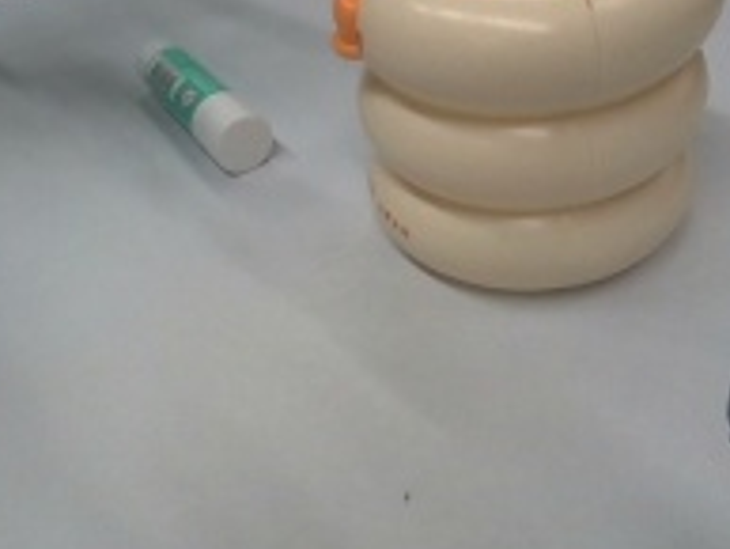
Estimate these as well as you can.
Input: How far off is the surface at (164, 539) from whoever took this picture, in meters? Round it.
Output: About 0.22 m.
Input: Is it the case that the surface at (531, 210) is closer to the camera than the surface at (595, 9)?
Output: No.
Input: what is distance of the surface at (455, 111) to the camera
I need it in meters. Round it.
Output: About 0.22 m.
Input: what depth is the surface at (535, 73) at
I need it in meters. Round it.
Output: About 0.20 m.
